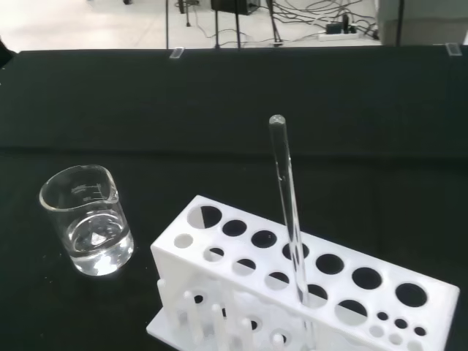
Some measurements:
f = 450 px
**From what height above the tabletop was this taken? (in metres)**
0.366 metres

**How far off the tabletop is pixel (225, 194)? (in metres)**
0.000 metres

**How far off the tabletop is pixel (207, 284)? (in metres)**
0.062 metres

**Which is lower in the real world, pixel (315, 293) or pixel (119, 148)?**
pixel (119, 148)

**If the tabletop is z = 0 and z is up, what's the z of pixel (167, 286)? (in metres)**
0.048 metres

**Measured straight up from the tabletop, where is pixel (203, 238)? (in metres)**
0.088 metres

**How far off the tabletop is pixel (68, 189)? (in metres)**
0.078 metres

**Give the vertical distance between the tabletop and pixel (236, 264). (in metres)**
0.086 metres

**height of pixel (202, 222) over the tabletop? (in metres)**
0.072 metres

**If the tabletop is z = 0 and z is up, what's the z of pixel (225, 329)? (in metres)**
0.034 metres

